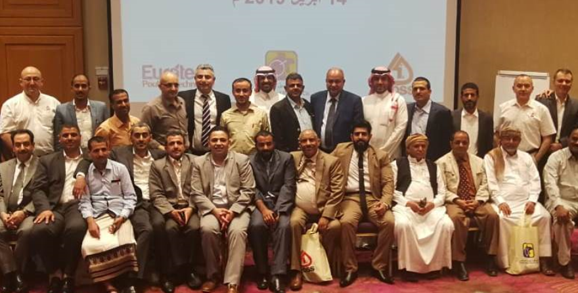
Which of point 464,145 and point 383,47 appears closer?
point 464,145

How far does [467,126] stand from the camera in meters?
5.35

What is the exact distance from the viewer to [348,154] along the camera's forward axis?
4.92 metres

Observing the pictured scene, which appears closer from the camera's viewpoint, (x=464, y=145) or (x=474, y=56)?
(x=464, y=145)

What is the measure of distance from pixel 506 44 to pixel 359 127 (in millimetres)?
2840

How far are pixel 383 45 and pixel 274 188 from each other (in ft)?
7.94

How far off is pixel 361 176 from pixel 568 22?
11.5 feet

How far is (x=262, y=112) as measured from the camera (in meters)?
5.17

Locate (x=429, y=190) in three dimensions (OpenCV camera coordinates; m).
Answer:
(1.02, 0.32, 4.90)

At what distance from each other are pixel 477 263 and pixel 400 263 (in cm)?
77

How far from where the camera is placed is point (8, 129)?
16.8ft

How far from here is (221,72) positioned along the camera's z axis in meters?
6.55

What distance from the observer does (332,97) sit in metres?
5.27

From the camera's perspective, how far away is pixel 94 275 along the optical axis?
4.33m

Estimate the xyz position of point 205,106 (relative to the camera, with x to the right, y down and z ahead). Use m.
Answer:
(-0.62, -0.30, 5.23)

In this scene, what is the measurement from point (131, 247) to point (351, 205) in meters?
1.51

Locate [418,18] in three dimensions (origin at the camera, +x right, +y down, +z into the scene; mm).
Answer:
(1251, -1238, 6586)

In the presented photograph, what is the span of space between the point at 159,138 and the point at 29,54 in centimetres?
231

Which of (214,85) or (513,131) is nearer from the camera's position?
(513,131)

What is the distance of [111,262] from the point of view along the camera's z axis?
4353 millimetres

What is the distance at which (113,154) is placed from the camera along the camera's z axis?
4.83 meters
